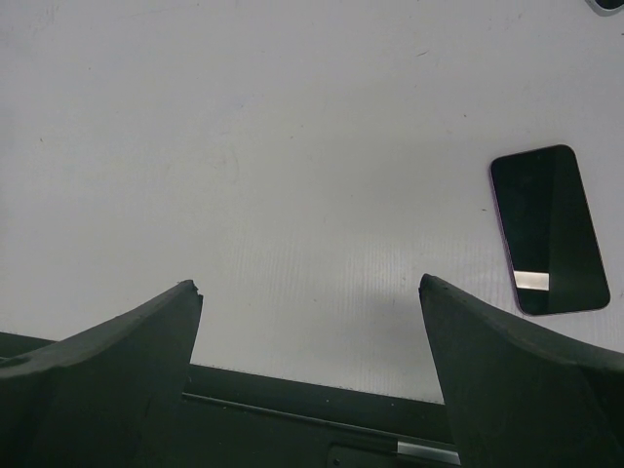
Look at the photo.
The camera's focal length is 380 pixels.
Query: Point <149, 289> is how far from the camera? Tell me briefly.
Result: The photo places point <149, 289> at a depth of 0.448m.
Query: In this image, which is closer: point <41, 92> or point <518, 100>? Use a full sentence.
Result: Measured from the camera, the closer of point <41, 92> and point <518, 100> is point <518, 100>.
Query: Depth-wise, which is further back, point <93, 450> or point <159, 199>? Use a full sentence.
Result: In this photo, of point <93, 450> and point <159, 199>, the more distant one is point <159, 199>.
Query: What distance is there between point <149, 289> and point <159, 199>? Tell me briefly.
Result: Measured in 3D, the distance from point <149, 289> to point <159, 199> is 0.108m.
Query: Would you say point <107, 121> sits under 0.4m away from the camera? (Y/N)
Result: N
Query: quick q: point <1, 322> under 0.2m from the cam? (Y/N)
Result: N
